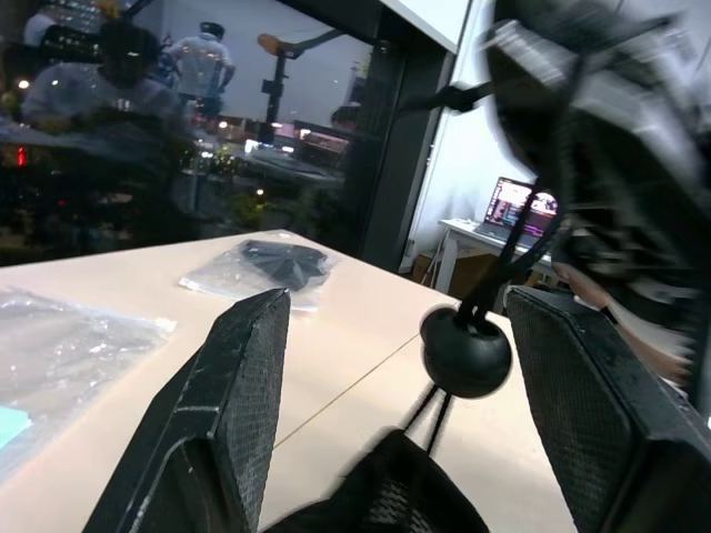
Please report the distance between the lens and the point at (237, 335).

Around 2.9 in

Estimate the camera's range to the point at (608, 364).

Around 2.6 in

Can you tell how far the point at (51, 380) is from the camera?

Around 13.2 in

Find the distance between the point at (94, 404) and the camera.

Around 12.7 in

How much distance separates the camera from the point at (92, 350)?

Around 15.1 in

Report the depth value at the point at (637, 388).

Around 2.4 in

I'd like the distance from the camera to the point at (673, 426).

Around 2.2 in

